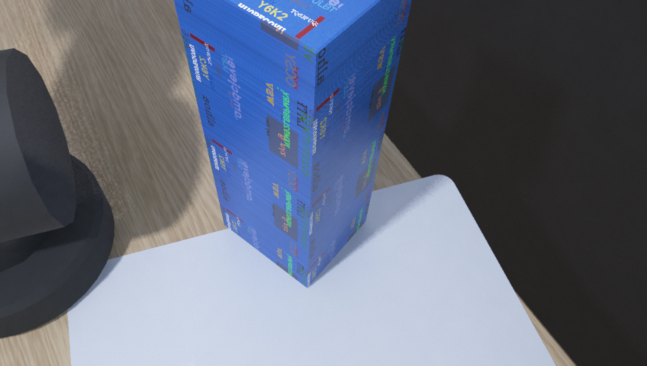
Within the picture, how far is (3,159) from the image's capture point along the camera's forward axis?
254mm

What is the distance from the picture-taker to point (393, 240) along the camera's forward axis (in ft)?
1.271

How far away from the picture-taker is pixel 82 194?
14.10 inches

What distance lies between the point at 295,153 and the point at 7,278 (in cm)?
20.3

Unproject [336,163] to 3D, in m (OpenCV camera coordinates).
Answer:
(0.007, -0.010, 0.274)

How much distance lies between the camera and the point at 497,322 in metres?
0.356

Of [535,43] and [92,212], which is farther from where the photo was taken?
[535,43]

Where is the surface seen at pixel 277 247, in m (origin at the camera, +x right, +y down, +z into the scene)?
(-0.030, 0.042, 0.348)

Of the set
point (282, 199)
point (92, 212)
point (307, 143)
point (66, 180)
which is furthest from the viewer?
point (92, 212)

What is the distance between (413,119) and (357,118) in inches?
26.58

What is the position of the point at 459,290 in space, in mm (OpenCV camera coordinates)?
(93, 73, 368)

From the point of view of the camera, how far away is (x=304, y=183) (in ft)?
0.867

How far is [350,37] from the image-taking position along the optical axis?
8.17 inches

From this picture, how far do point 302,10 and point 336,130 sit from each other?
63mm

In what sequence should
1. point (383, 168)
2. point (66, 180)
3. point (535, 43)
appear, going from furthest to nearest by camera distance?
1. point (535, 43)
2. point (383, 168)
3. point (66, 180)

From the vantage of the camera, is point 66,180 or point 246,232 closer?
point 66,180

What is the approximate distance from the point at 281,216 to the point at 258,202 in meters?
0.019

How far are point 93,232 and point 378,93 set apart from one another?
0.205 m

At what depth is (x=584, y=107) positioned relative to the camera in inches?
23.26

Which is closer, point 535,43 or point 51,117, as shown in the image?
point 51,117

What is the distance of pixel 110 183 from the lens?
406 millimetres

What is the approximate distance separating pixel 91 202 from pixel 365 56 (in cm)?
22.2

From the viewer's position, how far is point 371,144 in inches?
11.94
